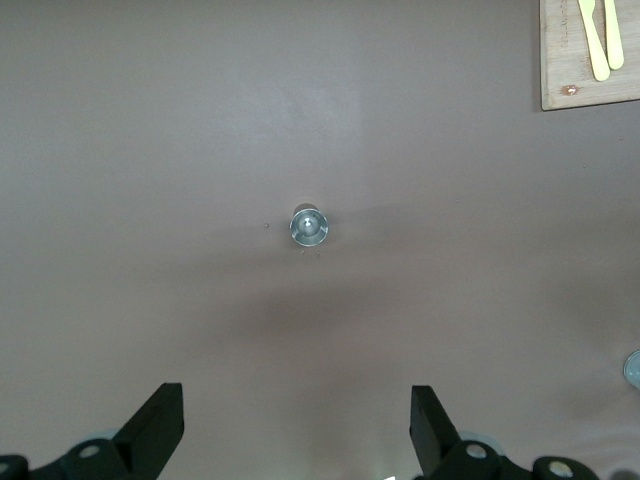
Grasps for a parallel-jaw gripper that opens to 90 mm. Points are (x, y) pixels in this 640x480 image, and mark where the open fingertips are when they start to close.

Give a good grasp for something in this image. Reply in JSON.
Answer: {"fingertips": [[283, 231], [334, 221]]}

